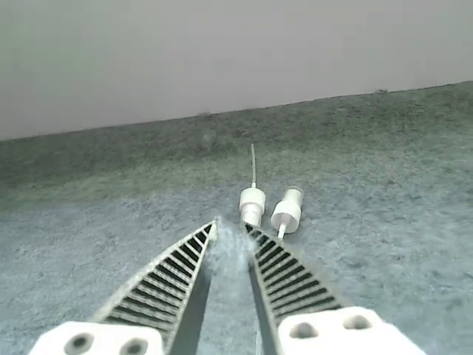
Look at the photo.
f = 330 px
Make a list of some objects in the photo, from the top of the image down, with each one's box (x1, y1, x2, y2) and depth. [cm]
- white spray pump nozzle: [239, 143, 266, 226]; 28.7 cm
- white spray pump nozzle: [270, 187, 304, 239]; 27.0 cm

